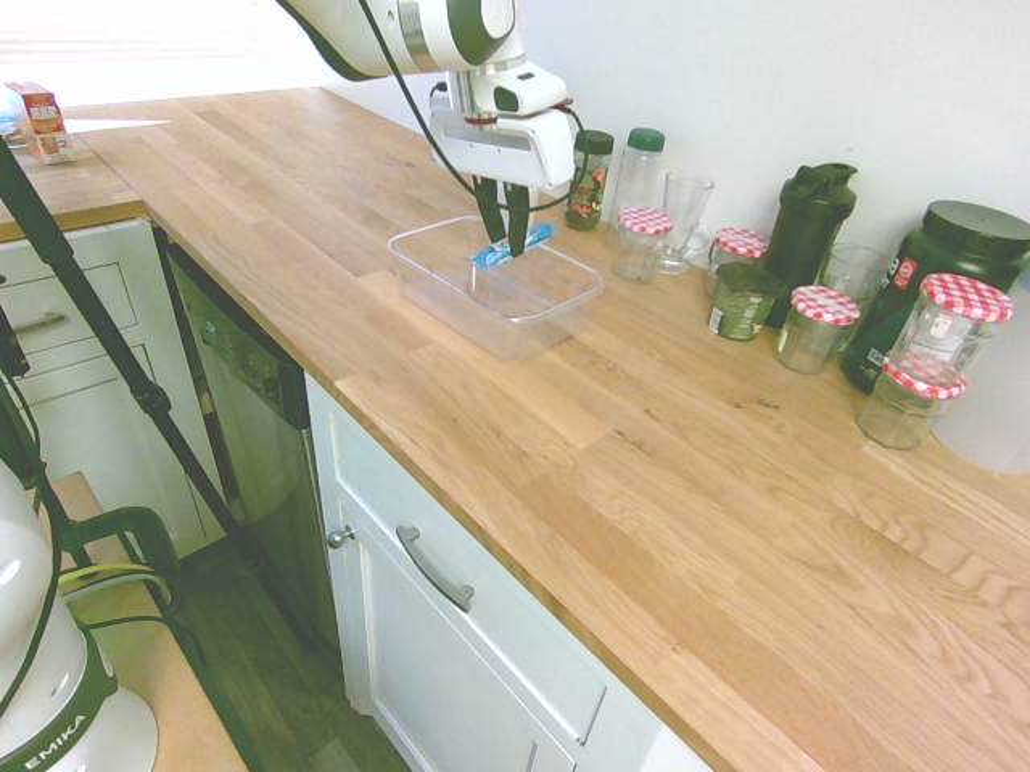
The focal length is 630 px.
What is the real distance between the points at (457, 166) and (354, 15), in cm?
22.6
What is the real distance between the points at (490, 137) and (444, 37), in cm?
16.4
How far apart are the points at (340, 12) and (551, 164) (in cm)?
23.5
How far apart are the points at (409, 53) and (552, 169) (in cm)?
17.7
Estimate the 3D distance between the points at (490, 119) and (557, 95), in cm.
7.7
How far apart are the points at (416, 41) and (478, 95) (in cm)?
10.9
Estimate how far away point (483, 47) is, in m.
0.549
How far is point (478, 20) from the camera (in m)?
0.529
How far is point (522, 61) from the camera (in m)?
0.644
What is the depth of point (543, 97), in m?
0.620
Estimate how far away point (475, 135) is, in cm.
70.5
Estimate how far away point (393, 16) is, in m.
0.532
